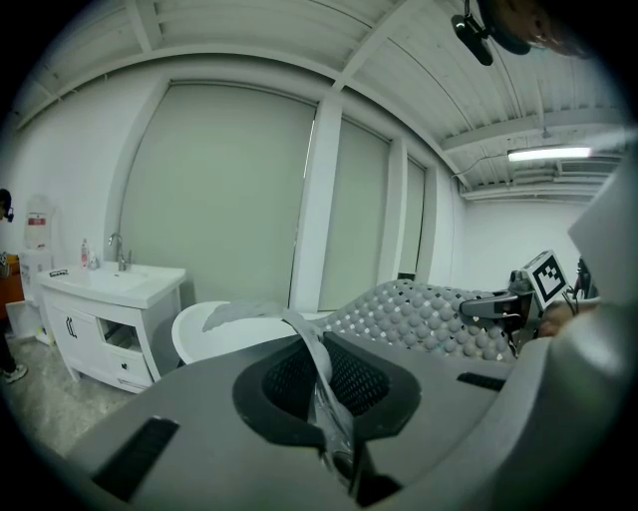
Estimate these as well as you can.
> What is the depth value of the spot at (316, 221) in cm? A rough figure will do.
about 117 centimeters
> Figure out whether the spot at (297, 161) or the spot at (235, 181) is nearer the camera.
the spot at (235, 181)
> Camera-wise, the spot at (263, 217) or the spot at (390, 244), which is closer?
the spot at (263, 217)
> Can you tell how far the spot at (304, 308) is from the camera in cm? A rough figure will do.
about 121 centimeters
